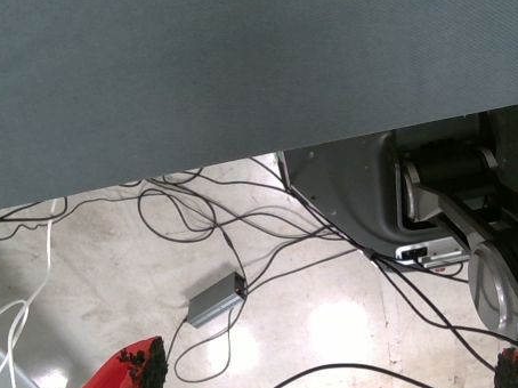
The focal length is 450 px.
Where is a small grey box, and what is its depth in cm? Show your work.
Pixel: (226, 292)
Edges: (187, 316), (244, 282)
Span in pixels = √((244 − 187)² + (316 − 282)²) = 66 px
Real span ≈ 23.3 cm
Depth = focal length × real span ÷ span in pixels = 450 × 23.3 ÷ 66 = 158.9 cm
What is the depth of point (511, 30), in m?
0.194
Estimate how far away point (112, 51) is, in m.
0.183
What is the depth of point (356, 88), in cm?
20.4
